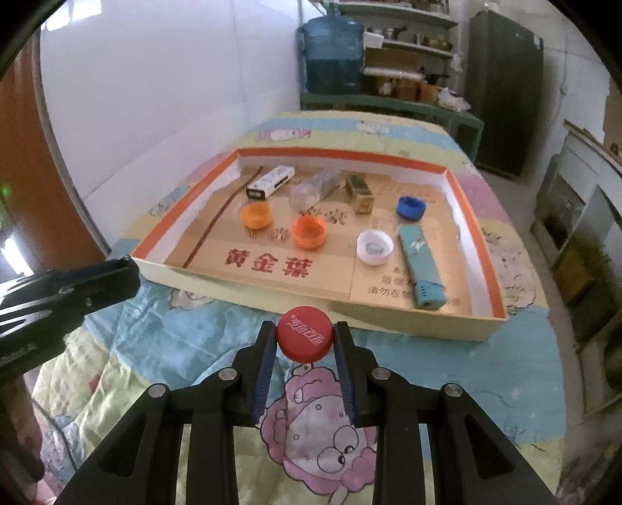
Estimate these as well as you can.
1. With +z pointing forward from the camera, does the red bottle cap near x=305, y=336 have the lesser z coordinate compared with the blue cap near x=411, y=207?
Yes.
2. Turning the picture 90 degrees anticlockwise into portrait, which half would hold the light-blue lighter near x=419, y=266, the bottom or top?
Top.
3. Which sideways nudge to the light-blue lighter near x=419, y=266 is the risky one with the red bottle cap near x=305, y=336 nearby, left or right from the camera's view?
Left.
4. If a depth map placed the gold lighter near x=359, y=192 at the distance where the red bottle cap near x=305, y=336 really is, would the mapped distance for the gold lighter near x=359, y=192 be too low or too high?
Too low.
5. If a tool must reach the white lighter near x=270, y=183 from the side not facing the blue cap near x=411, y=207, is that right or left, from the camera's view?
Left.
